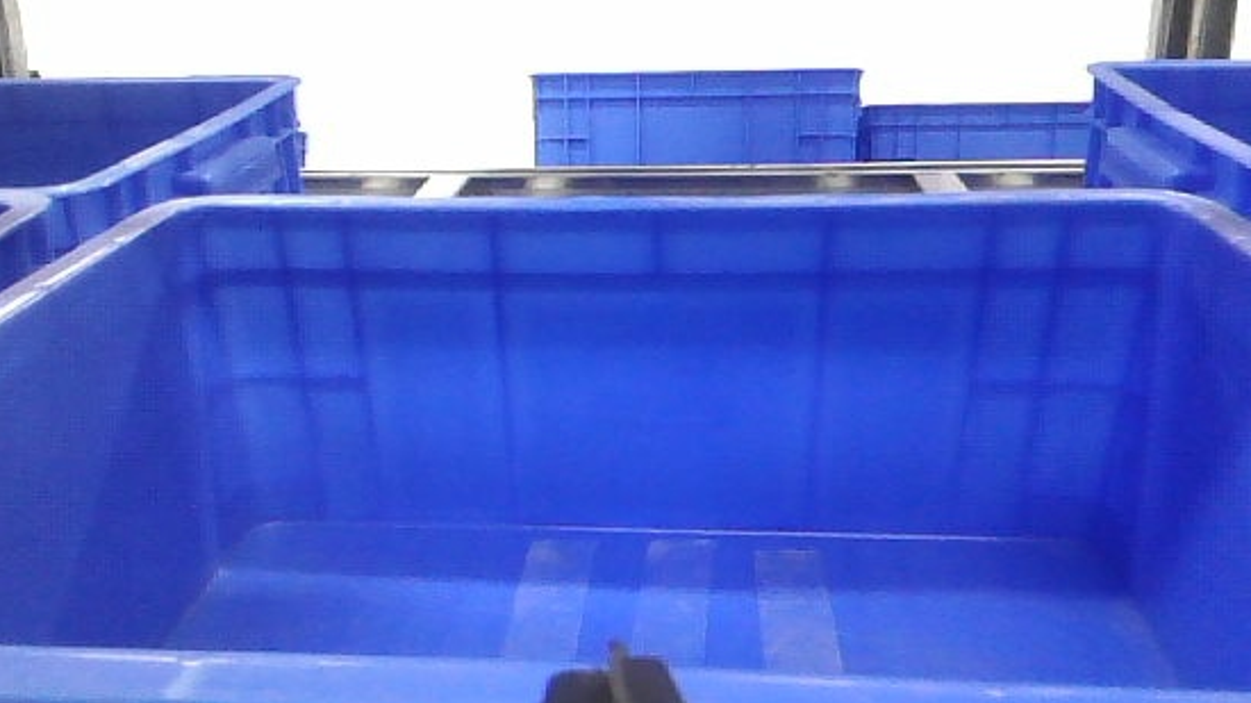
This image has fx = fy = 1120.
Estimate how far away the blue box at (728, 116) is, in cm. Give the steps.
Physical size ~ 42.1 cm
Edge pixels: (536, 119), (859, 115)
Size in pixels = sqrt((859 - 536)**2 + (119 - 115)**2) = 323 px
Depth = focal length * physical size / size in pixels = 1120 * 42.1 / 323 = 146.0 cm
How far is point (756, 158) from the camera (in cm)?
147.5
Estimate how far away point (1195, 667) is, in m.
0.413
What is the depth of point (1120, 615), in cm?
46.4
